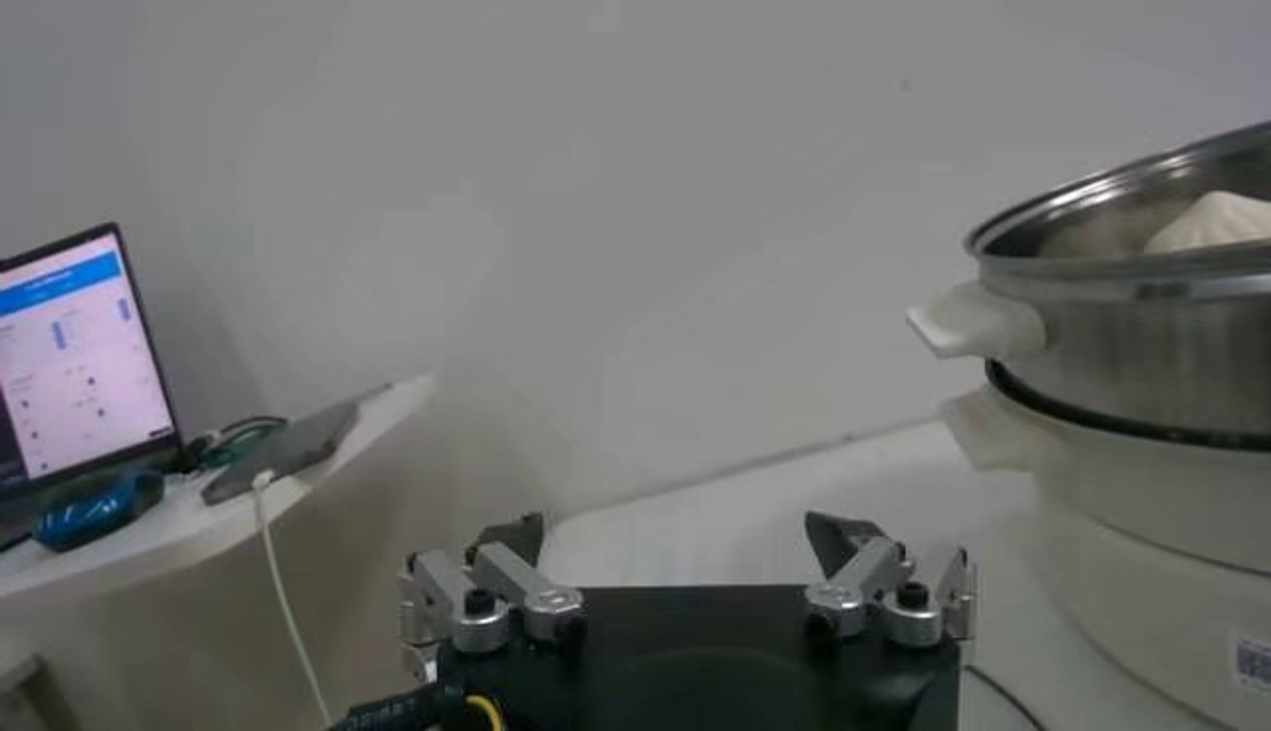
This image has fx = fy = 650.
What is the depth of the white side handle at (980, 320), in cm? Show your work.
Physical size: about 6.6 cm
Opposite edges: (908, 320), (1041, 320)
Size in pixels = 1041 - 908 = 133 px
Distance = focal length * physical size / size in pixels = 650 * 6.6 / 133 = 32.3 cm
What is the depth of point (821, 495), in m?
0.603
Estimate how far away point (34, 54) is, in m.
0.694
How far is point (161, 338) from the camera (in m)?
0.764
